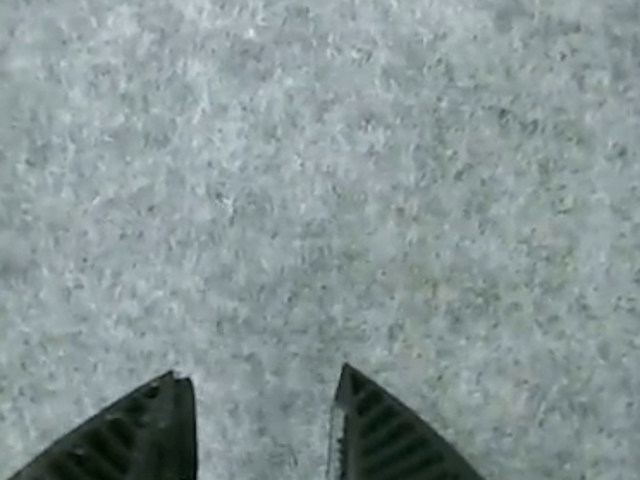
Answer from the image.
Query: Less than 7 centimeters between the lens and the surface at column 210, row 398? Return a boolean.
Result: False
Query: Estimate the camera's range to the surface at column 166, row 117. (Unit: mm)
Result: ~136 millimeters.
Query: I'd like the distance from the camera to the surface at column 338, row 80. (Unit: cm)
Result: ~14.2 centimeters.
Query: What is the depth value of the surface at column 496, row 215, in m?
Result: ~0.149 meters.
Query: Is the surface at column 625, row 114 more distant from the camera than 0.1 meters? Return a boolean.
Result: True
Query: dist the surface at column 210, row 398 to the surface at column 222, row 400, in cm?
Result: ~0.2 centimeters.
